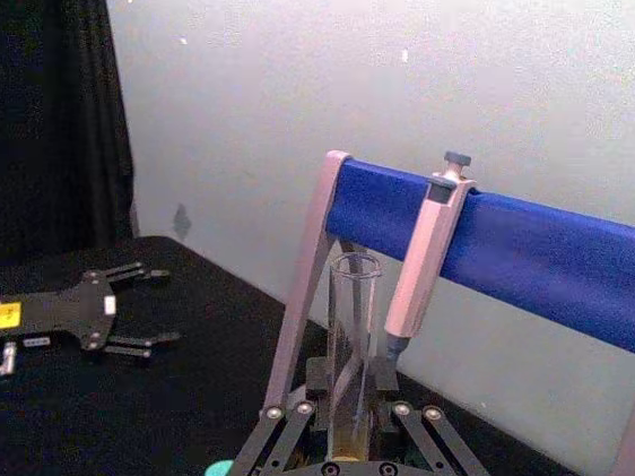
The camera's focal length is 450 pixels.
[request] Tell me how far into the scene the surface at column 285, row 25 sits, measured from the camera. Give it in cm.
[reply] 55.8 cm
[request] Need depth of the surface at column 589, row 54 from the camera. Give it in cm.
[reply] 33.5 cm
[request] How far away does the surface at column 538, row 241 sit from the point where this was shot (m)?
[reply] 0.281 m
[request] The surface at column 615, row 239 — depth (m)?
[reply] 0.251 m
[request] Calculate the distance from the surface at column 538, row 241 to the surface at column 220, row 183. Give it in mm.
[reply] 565 mm
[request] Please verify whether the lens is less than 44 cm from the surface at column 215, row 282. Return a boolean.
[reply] False
